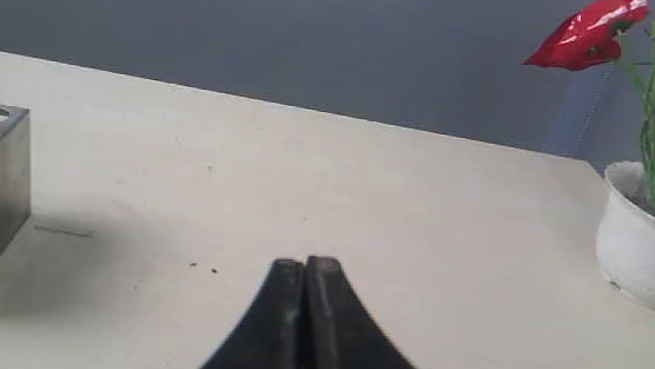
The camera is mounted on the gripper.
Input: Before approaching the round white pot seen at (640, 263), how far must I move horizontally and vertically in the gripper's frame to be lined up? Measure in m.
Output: 0.267 metres right and 0.179 metres down
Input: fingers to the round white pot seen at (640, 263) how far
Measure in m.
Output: 0.439 metres
